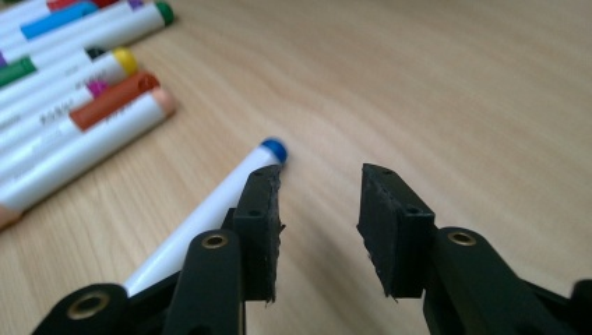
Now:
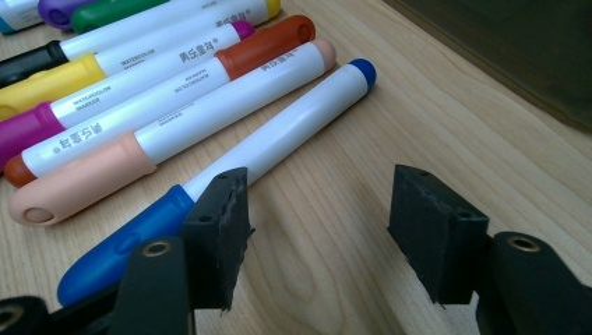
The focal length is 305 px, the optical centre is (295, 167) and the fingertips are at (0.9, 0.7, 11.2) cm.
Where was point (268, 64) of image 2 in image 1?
[111, 117]
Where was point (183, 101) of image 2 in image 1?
[36, 157]
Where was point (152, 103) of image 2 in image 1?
[11, 163]
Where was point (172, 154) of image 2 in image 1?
[33, 202]
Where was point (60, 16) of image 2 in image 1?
out of view
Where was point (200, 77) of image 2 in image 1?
[53, 135]
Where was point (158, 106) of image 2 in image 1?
[15, 164]
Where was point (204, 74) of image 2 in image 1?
[57, 132]
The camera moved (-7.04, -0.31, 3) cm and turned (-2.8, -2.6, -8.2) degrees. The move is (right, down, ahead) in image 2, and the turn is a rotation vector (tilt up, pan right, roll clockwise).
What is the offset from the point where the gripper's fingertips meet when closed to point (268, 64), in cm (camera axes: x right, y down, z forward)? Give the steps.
Match in image 1: (111, 117)
Lens distortion: small
Without the rotation = (111, 117) rotated by (2.8, 2.6, 8.2) degrees = (137, 79)
Parallax in x = 137 − 268 = -131 px
Pixels from centre = 137 − 295 = -158 px
Depth = (focal length × move right − pixels from centre × move ahead) / parallax = (305 × (-7.04) − (-158) × 3) / (-131) = (-2147.2 − (-474)) / (-131) = -1673.2 / (-131) = 12.8 cm
Right of the camera = (x − centre x) × depth / focal length = (268 − 295) × 12.8 / 305 = -1.1 cm
Down from the camera = (y − centre y) × depth / focal length = (64 − 167) × 12.8 / 305 = -4.3 cm
From the fingertips = (right, down, depth) − fingertips = (-1.1, -4.3, 12.8) − (0.9, 0.7, 11.2) = (-2.0, -5.0, 1.6) cm
If I closed now, would that point be between the fingertips? no
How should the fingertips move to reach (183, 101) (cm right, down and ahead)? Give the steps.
Match in image 1: (36, 157)
Lens distortion: small
Without the rotation = (36, 157) rotated by (2.8, 2.6, 8.2) degrees = (62, 108)
Parallax in x = 62 − 183 = -121 px
Pixels from centre = 62 − 295 = -233 px
Depth = (focal length × move right − pixels from centre × move ahead) / parallax = (305 × (-7.04) − (-233) × 3) / (-121) = (-2147.2 − (-699)) / (-121) = -1448.2 / (-121) = 12.0 cm
Right of the camera = (x − centre x) × depth / focal length = (183 − 295) × 12.0 / 305 = -4.4 cm
Down from the camera = (y − centre y) × depth / focal length = (101 − 167) × 12.0 / 305 = -2.6 cm
From the fingertips = (right, down, depth) − fingertips = (-4.4, -2.6, 12.0) − (0.9, 0.7, 11.2) = (-5.3, -3.3, 0.8) cm
If I closed now, would that point be between the fingertips? no
